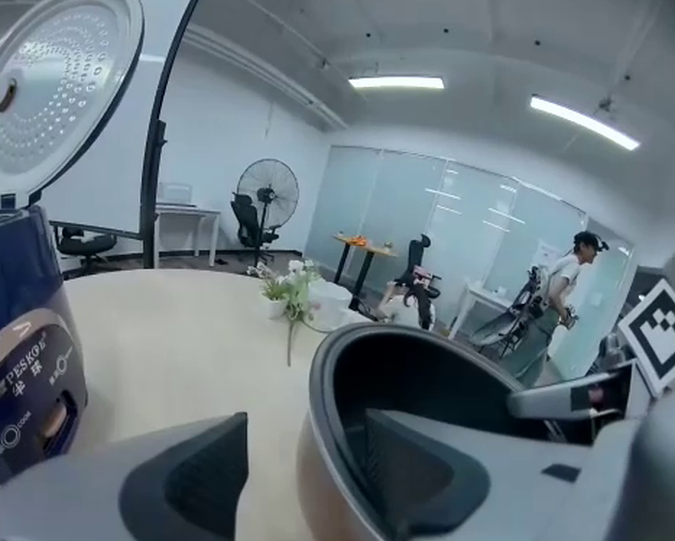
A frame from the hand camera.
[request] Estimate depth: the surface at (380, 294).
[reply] around 3.70m
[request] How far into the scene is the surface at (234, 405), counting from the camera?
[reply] around 0.21m
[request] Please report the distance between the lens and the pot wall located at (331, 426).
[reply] around 0.10m
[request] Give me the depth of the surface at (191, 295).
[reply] around 0.43m
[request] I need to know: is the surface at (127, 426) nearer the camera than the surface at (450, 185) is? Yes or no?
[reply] yes
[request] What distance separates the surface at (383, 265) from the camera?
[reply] around 3.78m
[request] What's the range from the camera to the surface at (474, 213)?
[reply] around 3.05m
